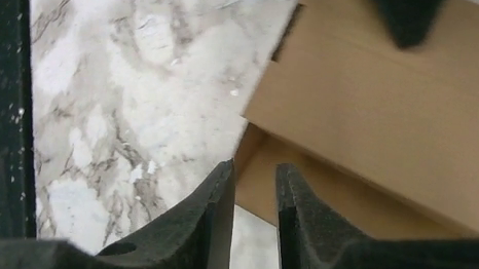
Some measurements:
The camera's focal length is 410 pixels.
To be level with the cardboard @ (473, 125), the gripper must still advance 0.9 inches.
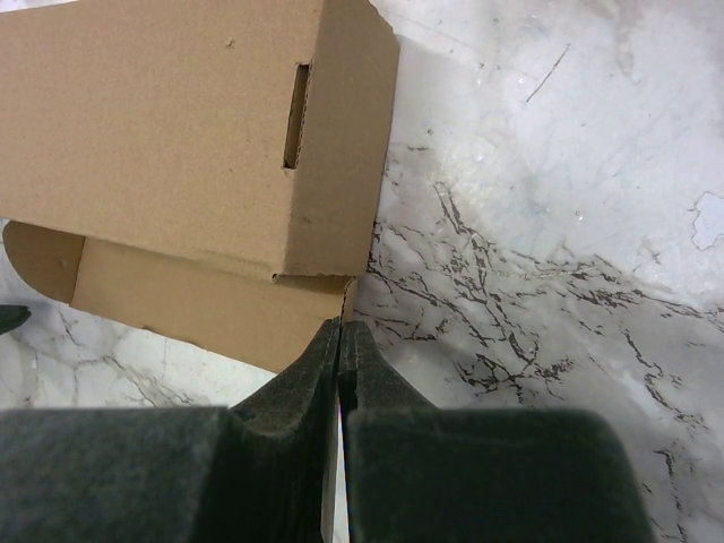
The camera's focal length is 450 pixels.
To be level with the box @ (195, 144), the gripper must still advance 1.6 inches.
